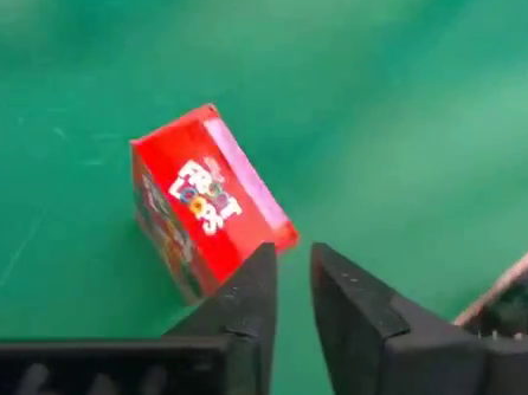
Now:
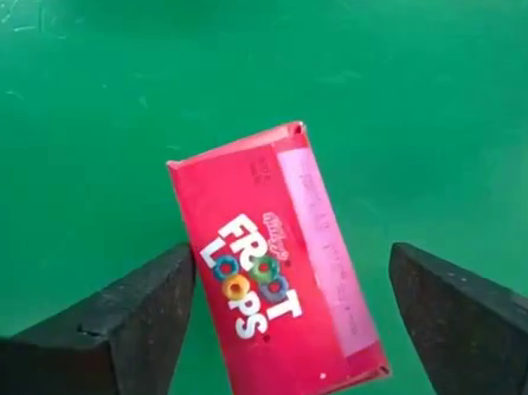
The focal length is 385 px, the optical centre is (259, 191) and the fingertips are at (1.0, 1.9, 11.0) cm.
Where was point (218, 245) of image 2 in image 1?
[180, 183]
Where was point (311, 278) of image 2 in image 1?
[243, 190]
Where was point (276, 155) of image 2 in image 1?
[203, 124]
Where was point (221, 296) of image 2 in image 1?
[189, 212]
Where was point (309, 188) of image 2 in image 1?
[228, 141]
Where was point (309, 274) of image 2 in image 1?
[241, 189]
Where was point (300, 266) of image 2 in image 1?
[235, 184]
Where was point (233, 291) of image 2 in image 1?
[197, 208]
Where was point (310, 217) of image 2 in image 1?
[233, 157]
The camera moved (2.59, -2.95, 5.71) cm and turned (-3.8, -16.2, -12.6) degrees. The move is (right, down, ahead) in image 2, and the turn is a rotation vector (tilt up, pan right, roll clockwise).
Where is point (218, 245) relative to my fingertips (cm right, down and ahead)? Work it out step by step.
Same point in image 1: (180, 183)
Lens distortion: small
Without the rotation = (180, 183) rotated by (3.8, 16.2, 12.6) degrees = (295, 153)
Parallax in y = 153 - 245 = -92 px
Pixels from centre = 153 - 191 = -38 px
Depth = (focal length × move down - pixels from centre × move ahead) / parallax = (385 × (-2.95) - (-38) × 5.71) / (-92) = (-1135.75 - (-216.98)) / (-92) = -918.77 / (-92) = 10.0 cm
Right of the camera = (x - centre x) × depth / focal length = (218 - 259) × 10.0 / 385 = -1.1 cm
Down from the camera = (y - centre y) × depth / focal length = (245 - 191) × 10.0 / 385 = 1.4 cm
Offset = (right, down, depth) - fingertips = (-1.1, 1.4, 10.0) - (1.0, 1.9, 11.0) = (-2.1, -0.5, -1.0) cm
Between the fingers? maybe
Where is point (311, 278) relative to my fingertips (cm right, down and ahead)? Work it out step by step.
Same point in image 1: (243, 190)
Lens distortion: small
Without the rotation = (243, 190) rotated by (3.8, 16.2, 12.6) degrees = (356, 173)
Parallax in y = 173 - 278 = -105 px
Pixels from centre = 173 - 191 = -18 px
Depth = (focal length × move down - pixels from centre × move ahead) / parallax = (385 × (-2.95) - (-18) × 5.71) / (-105) = (-1135.75 - (-102.78)) / (-105) = -1032.97 / (-105) = 9.8 cm
Right of the camera = (x - centre x) × depth / focal length = (311 - 259) × 9.8 / 385 = 1.3 cm
Down from the camera = (y - centre y) × depth / focal length = (278 - 191) × 9.8 / 385 = 2.2 cm
Offset = (right, down, depth) - fingertips = (1.3, 2.2, 9.8) - (1.0, 1.9, 11.0) = (0.3, 0.3, -1.2) cm
Between the fingers? yes
